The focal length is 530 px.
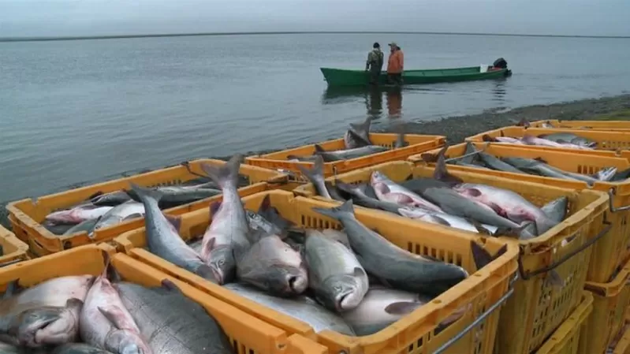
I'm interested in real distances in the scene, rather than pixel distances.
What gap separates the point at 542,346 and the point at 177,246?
7.93 feet

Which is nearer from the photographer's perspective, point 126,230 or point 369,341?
point 369,341

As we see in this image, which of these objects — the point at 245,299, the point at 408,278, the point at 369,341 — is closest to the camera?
the point at 369,341

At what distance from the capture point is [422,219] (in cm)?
398

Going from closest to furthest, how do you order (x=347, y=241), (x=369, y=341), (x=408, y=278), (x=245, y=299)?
(x=369, y=341), (x=245, y=299), (x=408, y=278), (x=347, y=241)

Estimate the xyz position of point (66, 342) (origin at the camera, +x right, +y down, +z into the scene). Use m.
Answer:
(-1.16, 0.77, 2.48)

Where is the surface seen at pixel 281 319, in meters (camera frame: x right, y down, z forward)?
(-0.14, 0.58, 2.18)

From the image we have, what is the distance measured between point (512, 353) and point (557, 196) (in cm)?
163

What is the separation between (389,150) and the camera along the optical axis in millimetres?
6172

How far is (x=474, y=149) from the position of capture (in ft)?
20.5

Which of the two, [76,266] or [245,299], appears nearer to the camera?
[245,299]

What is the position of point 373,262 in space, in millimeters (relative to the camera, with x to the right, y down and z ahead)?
(357, 520, 3252)

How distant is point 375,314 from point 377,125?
16780 mm

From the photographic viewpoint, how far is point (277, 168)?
5625mm

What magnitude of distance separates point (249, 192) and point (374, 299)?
2099 millimetres

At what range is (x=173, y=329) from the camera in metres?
2.37

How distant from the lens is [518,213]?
4.18m

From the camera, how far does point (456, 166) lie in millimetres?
5109

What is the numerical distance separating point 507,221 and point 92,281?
9.60 feet

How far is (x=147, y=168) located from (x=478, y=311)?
459 inches

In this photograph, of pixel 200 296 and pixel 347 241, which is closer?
pixel 200 296

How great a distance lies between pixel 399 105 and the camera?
2431 cm

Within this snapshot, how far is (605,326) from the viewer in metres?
4.03
